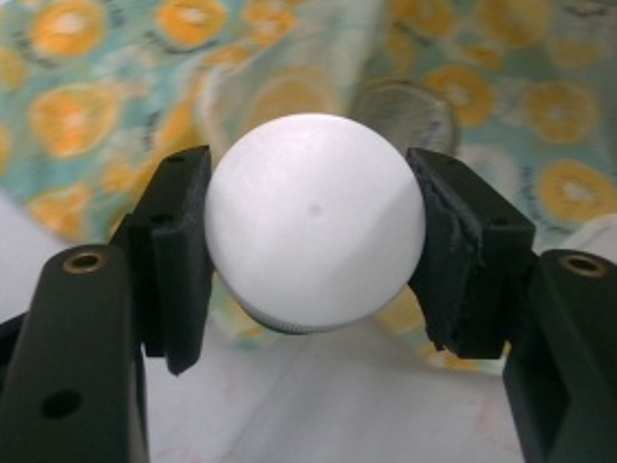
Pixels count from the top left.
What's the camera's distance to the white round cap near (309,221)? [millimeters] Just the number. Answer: 97
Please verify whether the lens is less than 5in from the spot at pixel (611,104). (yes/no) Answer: no
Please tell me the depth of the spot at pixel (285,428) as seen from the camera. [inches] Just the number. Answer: 9
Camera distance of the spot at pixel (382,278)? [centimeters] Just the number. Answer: 10
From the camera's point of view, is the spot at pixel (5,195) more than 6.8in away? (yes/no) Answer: yes
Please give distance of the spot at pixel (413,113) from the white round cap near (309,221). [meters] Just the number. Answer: 0.21
